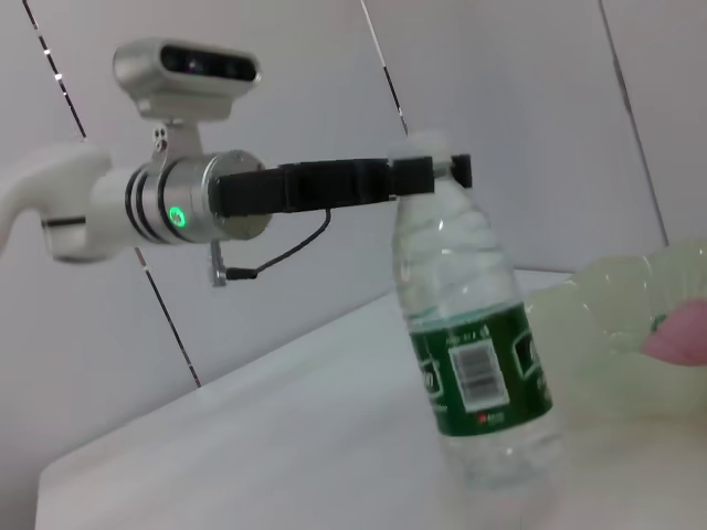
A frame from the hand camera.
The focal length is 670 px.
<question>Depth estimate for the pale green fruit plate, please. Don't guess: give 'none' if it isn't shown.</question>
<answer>~543 millimetres</answer>
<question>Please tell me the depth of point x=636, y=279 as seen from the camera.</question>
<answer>~551 millimetres</answer>
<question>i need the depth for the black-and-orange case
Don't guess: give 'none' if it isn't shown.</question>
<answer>none</answer>
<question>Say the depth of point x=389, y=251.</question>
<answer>~968 millimetres</answer>
